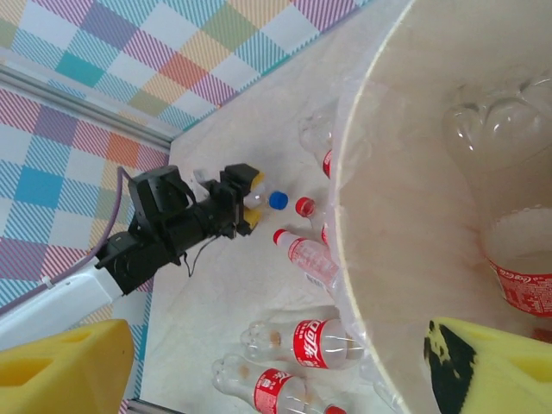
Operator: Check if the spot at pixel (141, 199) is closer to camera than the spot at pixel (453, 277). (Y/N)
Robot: N
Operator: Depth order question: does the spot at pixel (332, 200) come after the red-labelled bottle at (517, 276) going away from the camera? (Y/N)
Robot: N
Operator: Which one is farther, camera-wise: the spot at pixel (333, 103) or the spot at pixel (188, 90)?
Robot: The spot at pixel (188, 90)
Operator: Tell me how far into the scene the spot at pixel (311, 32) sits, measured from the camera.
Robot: 27.3 inches
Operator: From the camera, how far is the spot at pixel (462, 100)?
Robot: 8.4 inches
